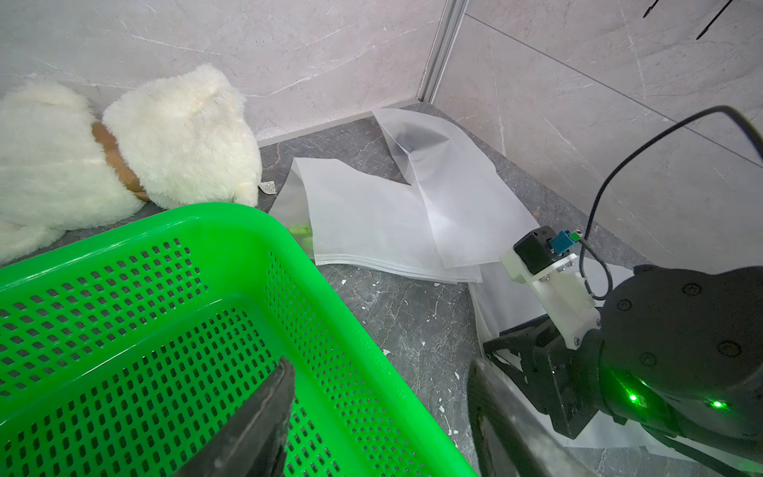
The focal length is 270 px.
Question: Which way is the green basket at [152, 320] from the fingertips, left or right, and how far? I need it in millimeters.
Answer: 204 millimeters to the left or so.

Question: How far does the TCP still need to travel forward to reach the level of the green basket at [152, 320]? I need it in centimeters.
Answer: Roughly 11.5 centimeters.

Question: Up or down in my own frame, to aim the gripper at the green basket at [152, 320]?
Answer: You'd move down.

